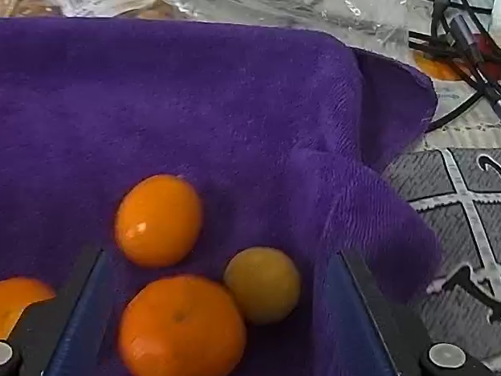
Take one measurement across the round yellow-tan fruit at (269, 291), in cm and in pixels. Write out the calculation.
Physical size: about 2.7 cm
Endpoints: (246, 249), (284, 317)
Apparent size = sqrt((284 - 246)^2 + (317 - 249)^2) = 78 px
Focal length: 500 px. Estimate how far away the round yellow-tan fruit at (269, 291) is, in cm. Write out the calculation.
Depth = focal length * physical size / apparent size = 500 * 2.7 / 78 = 17.3 cm
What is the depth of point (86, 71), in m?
0.254
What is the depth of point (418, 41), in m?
0.294
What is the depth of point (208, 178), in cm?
21.7
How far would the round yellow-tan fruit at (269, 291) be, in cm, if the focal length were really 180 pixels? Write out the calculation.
Depth = focal length * physical size / apparent size = 180 * 2.7 / 78 = 6.2 cm
